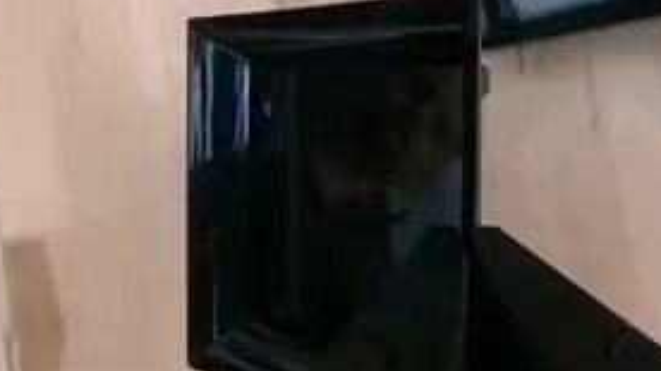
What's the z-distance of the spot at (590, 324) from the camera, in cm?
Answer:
7.3 centimetres
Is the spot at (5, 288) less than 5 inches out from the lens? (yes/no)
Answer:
no
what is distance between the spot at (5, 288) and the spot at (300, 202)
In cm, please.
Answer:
9.4 centimetres
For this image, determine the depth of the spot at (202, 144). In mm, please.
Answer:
139 millimetres
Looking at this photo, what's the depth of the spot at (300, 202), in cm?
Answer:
14.0 centimetres
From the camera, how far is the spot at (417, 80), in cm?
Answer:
12.5 centimetres
